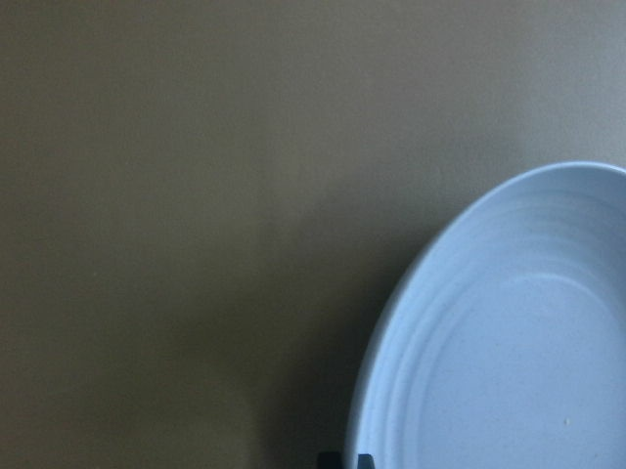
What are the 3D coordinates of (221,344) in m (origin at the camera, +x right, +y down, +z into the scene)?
(-0.036, 0.042, 0.178)

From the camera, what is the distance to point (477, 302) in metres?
0.193

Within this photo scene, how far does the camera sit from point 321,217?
194 mm

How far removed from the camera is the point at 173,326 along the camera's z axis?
6.81 inches

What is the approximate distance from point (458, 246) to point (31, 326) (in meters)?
0.161

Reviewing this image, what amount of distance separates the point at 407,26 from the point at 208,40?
0.297ft

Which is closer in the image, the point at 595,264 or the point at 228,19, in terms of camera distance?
the point at 228,19

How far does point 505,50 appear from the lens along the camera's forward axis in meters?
0.222

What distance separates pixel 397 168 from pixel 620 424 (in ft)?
0.551

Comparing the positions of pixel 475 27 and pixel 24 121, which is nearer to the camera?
pixel 24 121

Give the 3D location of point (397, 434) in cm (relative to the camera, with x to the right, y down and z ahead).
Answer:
(3.3, 7.6, 17.6)

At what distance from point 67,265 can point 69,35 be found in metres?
0.084

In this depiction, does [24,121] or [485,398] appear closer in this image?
[24,121]

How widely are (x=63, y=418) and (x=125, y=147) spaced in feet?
0.332

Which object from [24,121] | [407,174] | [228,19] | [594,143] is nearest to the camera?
[24,121]

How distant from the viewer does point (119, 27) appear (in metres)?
0.172

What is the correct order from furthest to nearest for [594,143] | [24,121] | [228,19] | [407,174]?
[594,143] → [407,174] → [228,19] → [24,121]

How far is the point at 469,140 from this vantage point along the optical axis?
0.704ft

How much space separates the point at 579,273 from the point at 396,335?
103mm

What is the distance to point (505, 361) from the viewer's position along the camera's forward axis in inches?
7.85

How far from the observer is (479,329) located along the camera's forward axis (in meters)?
0.194

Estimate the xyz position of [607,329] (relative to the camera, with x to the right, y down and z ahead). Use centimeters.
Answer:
(14.3, 4.5, 22.1)

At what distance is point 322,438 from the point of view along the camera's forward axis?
0.187 m
